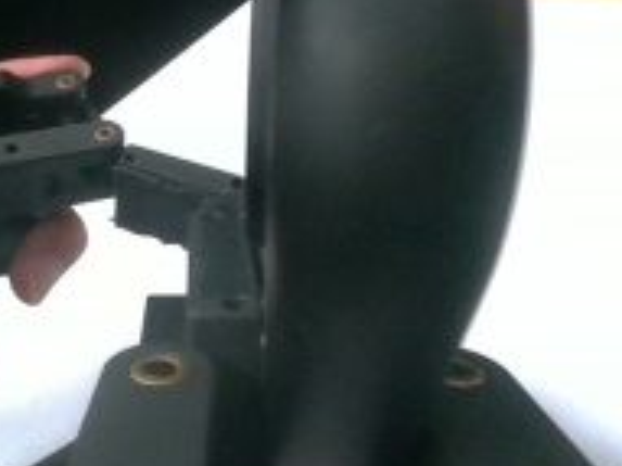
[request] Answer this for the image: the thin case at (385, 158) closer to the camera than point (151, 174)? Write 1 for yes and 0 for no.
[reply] 1
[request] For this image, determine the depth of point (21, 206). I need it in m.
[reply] 0.168 meters
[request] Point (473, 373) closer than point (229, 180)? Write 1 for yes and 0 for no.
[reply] 1
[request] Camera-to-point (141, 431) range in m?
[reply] 0.060 meters
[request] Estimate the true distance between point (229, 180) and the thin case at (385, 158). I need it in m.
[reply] 0.131 meters
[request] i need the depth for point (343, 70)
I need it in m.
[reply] 0.044 meters
